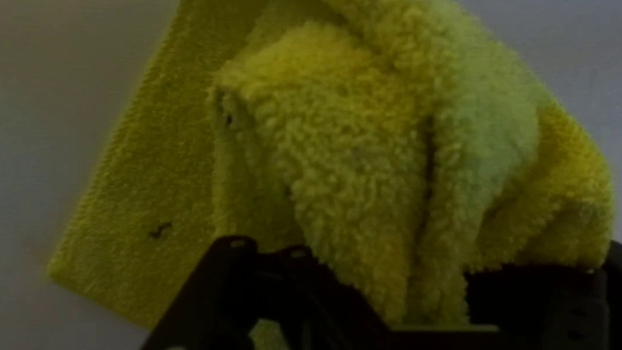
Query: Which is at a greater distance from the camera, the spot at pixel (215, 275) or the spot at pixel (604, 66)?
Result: the spot at pixel (604, 66)
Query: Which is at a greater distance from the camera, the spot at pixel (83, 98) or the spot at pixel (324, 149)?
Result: the spot at pixel (83, 98)
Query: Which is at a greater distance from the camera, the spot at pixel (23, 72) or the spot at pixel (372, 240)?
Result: the spot at pixel (23, 72)
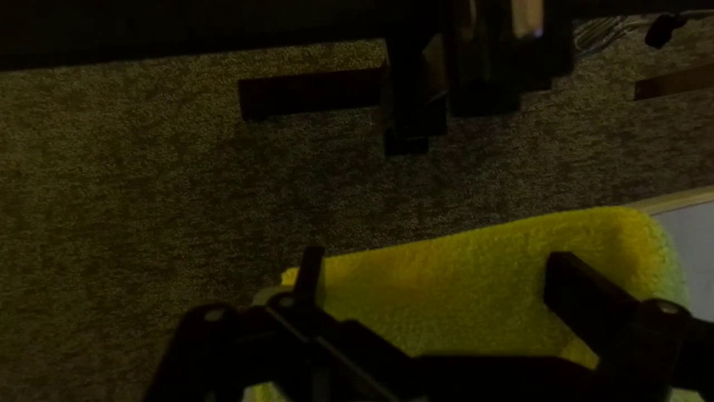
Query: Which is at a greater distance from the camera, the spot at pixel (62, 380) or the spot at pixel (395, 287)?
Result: the spot at pixel (62, 380)
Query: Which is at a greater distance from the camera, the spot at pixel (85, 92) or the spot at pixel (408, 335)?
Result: the spot at pixel (85, 92)
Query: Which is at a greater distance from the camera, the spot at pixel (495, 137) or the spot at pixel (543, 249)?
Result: the spot at pixel (495, 137)
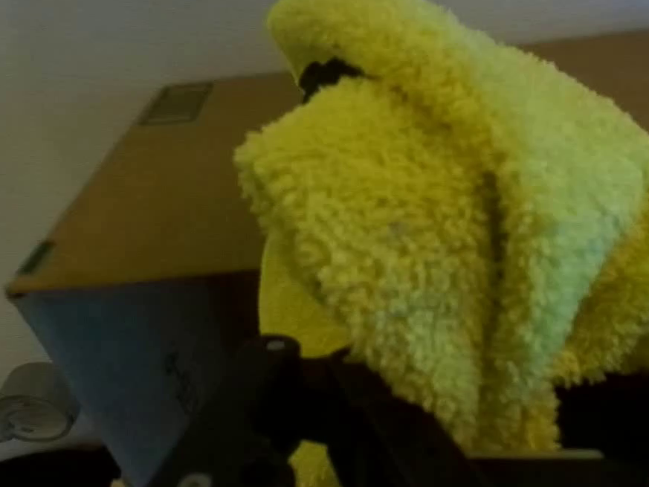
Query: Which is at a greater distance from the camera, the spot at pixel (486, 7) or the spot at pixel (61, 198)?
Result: the spot at pixel (61, 198)
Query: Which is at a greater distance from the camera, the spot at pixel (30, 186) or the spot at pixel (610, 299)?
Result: the spot at pixel (30, 186)
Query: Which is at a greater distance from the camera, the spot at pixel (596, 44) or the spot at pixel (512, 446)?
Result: the spot at pixel (596, 44)
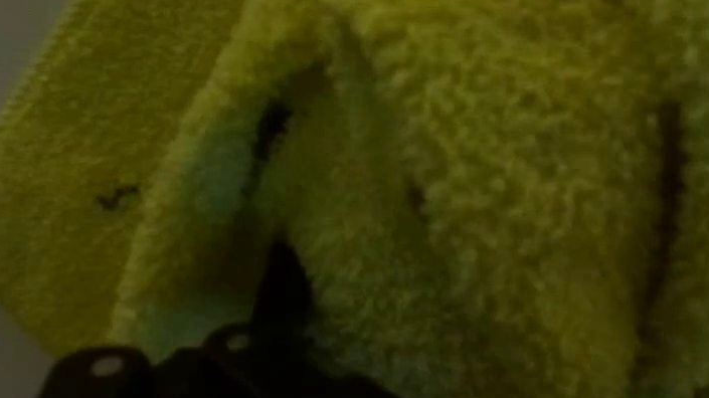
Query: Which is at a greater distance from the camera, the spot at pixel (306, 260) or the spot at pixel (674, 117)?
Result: the spot at pixel (306, 260)
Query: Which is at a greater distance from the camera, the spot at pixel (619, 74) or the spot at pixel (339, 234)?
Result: the spot at pixel (339, 234)
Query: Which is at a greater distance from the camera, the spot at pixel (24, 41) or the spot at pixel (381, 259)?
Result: the spot at pixel (24, 41)
